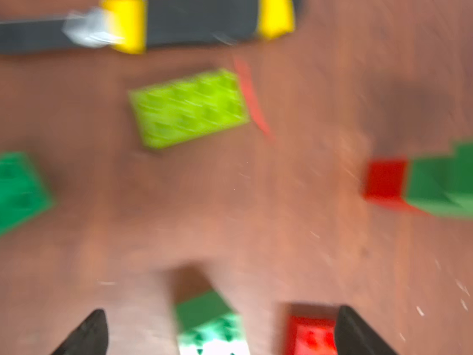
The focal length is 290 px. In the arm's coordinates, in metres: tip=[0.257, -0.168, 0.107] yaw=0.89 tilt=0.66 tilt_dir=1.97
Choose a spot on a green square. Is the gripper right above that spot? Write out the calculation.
Green square: at (212, 341)
Where the gripper would land: (173, 251)
Gap right in the picture ≈ 0.015 m
Gap up in the picture ≈ -0.037 m
Picture right, in the arm's axes = (cos(yaw), sin(yaw)) = (cos(0.89), sin(0.89)) = (0.629, 0.777)
Picture up, in the arm's axes = (-sin(yaw), cos(yaw)) = (-0.777, 0.629)
Move = gap right × picture right + gap up × picture up = 0.015 × (0.629, 0.777) + (-0.037) × (-0.777, 0.629) = (0.038, -0.012) m
Goal = tip + move = (0.257, -0.168) + (0.038, -0.012) = (0.295, -0.180) m
Distance to move = √(0.038² + (-0.012)²) = 0.040 m
Lined up (within 0.02 m)? 0.040 ≥ 0.02, so no
